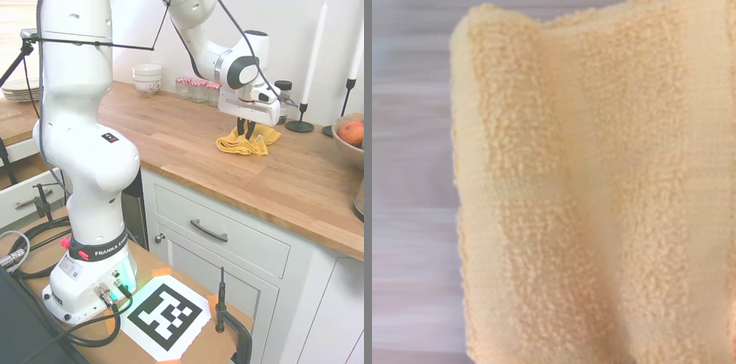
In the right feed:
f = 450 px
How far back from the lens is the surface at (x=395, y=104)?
195 mm

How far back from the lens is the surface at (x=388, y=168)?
196 mm

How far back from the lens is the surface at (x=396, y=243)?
196 mm

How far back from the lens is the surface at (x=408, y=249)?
196 mm

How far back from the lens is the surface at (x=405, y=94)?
194 mm

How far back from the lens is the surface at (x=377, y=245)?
197 mm

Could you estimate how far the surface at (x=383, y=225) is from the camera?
197 mm

